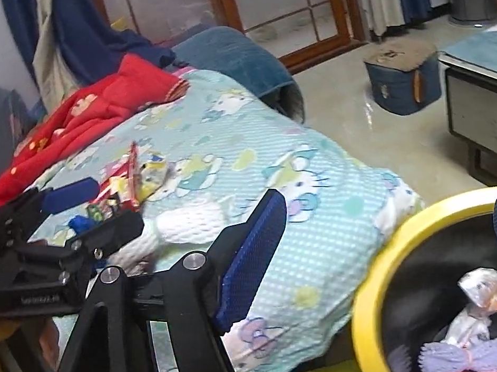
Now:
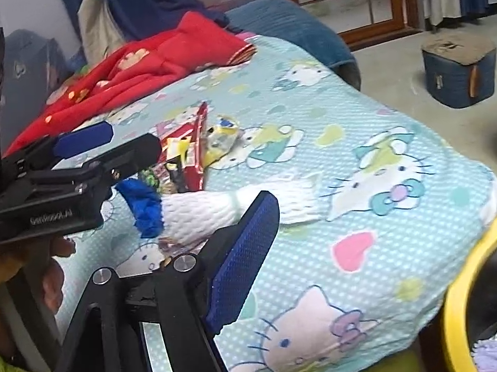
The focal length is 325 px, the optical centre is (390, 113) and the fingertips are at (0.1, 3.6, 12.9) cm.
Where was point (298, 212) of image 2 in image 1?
[208, 233]
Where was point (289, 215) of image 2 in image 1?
[201, 236]
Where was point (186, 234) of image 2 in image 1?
[122, 259]
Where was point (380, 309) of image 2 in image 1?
[282, 316]
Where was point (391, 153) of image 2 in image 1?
[291, 171]
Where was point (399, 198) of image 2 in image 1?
[294, 212]
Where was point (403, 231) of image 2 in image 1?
[296, 243]
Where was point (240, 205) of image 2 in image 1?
[159, 230]
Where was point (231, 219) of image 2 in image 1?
[154, 243]
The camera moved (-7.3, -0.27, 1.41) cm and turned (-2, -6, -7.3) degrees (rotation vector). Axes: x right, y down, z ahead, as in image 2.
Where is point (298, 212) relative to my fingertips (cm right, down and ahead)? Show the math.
Same point in image 1: (208, 233)
Lens distortion: too large to triangulate
Depth by eye ≈ 24.9 cm
Right of the camera ≈ -7.5 cm
Down from the camera ≈ 8.2 cm
Offset = (right, down, depth) - fingertips = (-7.5, 8.2, 24.9) - (0.1, 3.6, 12.9) = (-7.6, 4.6, 12.0) cm
Between the fingers? no
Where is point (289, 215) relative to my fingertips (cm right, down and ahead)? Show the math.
Same point in image 1: (201, 236)
Lens distortion: too large to triangulate
Depth by eye ≈ 24.6 cm
Right of the camera ≈ -8.2 cm
Down from the camera ≈ 8.4 cm
Offset = (right, down, depth) - fingertips = (-8.2, 8.4, 24.6) - (0.1, 3.6, 12.9) = (-8.3, 4.8, 11.7) cm
Between the fingers? no
